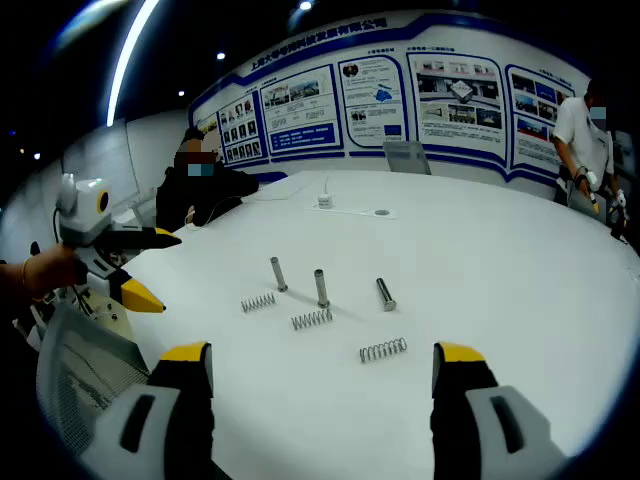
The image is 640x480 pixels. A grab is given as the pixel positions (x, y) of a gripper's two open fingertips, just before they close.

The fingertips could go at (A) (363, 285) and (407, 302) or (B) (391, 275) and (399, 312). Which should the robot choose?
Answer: A

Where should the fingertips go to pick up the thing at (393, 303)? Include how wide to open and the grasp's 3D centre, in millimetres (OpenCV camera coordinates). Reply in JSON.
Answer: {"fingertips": [[373, 295], [395, 292]], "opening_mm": 32, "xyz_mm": [86, 66, 286]}

